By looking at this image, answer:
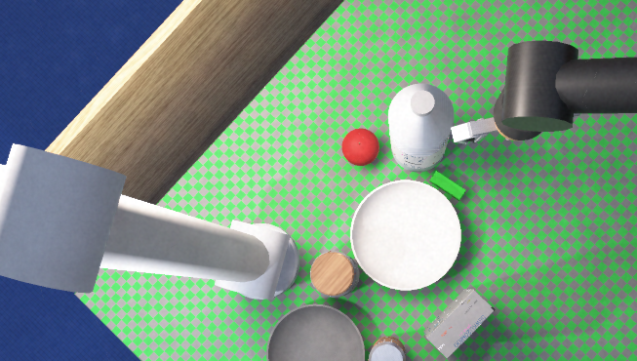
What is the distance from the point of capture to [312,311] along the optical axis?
126.1 centimetres

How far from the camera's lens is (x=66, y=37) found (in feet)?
7.079

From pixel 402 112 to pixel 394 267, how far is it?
0.325 meters

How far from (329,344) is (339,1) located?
29.56 inches

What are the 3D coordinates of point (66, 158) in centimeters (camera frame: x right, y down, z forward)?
(-19.3, -1.7, 61.6)

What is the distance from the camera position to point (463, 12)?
4.330ft

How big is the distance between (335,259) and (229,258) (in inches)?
9.28

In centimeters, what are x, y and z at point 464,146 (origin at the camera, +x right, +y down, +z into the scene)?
(23.7, -5.4, 129.1)

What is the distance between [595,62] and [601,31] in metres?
0.536

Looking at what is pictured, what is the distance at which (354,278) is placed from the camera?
119.6cm

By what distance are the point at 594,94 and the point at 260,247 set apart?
52.7cm

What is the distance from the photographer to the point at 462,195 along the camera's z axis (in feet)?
4.141

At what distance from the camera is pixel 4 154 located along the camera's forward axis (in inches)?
83.99

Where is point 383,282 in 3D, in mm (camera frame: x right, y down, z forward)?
(102, 159, 1239)

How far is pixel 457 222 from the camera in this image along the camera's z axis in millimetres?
1234

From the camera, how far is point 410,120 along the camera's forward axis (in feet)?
3.372

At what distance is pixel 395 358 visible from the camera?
1.128 m
